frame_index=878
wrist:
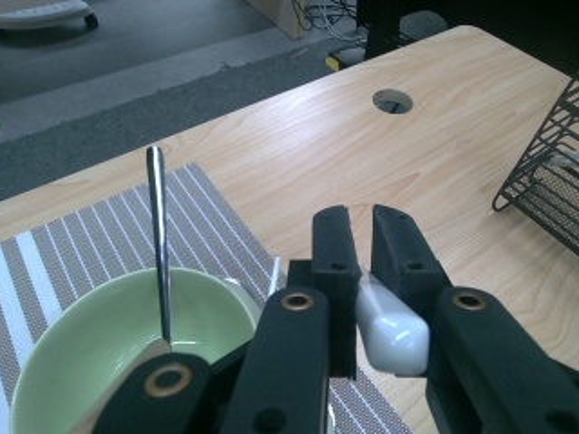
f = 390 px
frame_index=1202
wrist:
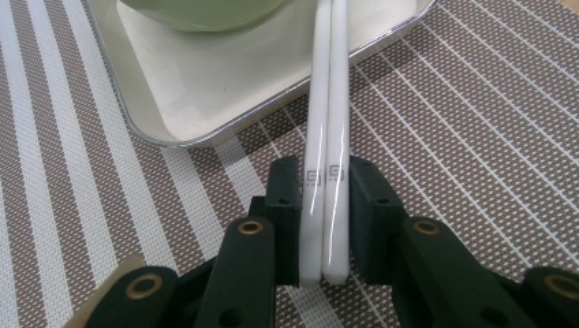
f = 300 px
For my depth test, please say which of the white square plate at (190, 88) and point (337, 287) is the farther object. The white square plate at (190, 88).
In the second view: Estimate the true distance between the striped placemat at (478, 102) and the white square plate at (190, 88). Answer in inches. 5 in.
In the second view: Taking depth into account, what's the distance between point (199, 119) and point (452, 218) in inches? 4 in.
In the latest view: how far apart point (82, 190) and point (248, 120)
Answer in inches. 3 in.
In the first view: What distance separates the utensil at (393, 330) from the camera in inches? 3 in.
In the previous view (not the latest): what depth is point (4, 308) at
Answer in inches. 12 in.
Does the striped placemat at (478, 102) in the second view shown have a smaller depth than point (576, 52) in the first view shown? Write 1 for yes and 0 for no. 1
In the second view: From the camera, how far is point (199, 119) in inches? 5 in.
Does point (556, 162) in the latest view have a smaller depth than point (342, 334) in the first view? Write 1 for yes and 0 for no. 0
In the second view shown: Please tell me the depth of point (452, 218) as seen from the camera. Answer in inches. 4 in.
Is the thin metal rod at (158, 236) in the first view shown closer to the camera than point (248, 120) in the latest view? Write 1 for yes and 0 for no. 0
